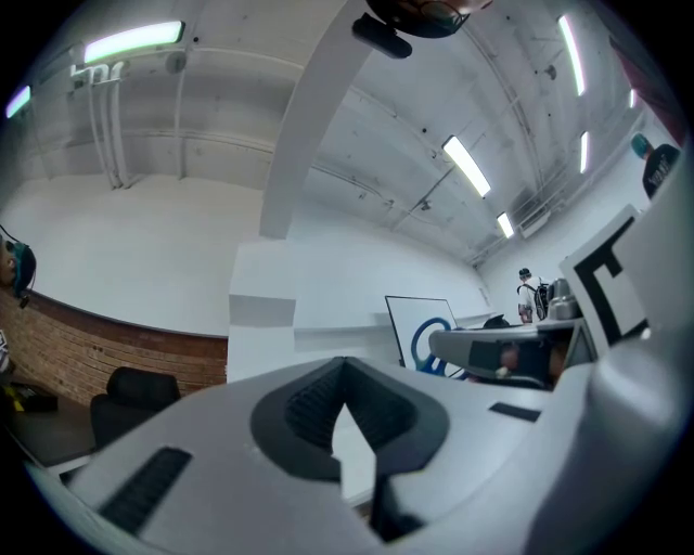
How far off is the spot at (410, 159) from whoever took this picture in centimeters? Number only.
190
How far off is the spot at (474, 343) from whoever took this picture in centimeters? Number only.
9
How far off is the spot at (410, 241) from whoever took this picture in centimeters? Number only.
287
